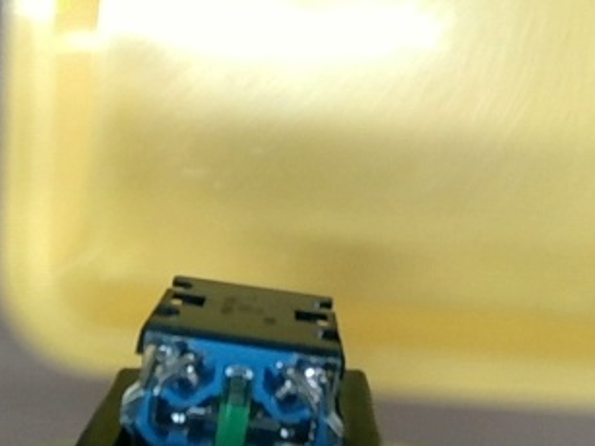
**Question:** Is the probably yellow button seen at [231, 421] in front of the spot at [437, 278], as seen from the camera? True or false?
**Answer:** True.

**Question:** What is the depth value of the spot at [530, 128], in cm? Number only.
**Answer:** 27.5

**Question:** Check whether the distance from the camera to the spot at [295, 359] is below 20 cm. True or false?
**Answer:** True.

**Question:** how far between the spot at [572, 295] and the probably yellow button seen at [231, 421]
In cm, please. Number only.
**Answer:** 19.6

